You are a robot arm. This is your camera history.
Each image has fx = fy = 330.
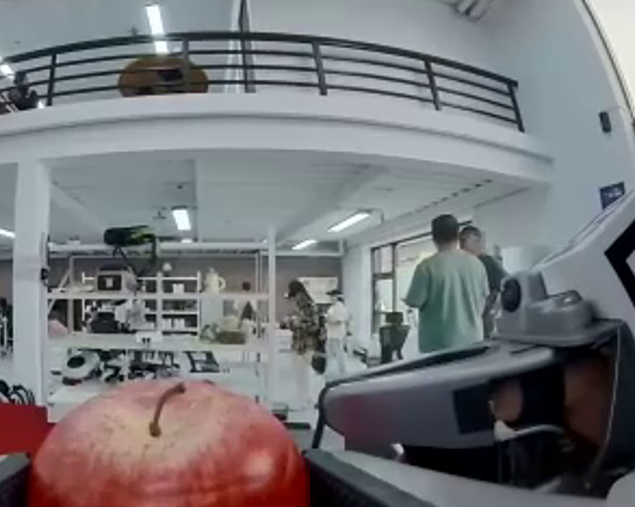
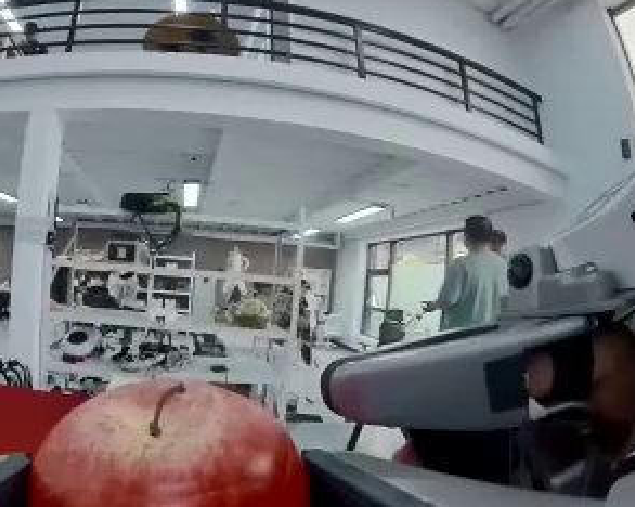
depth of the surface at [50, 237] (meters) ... 1.86
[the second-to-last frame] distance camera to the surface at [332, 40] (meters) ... 3.41
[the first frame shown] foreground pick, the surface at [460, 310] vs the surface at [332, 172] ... surface at [460, 310]
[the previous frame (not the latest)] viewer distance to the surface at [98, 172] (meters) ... 3.15
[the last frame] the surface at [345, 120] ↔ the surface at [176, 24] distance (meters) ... 1.71
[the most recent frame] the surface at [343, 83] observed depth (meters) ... 2.74
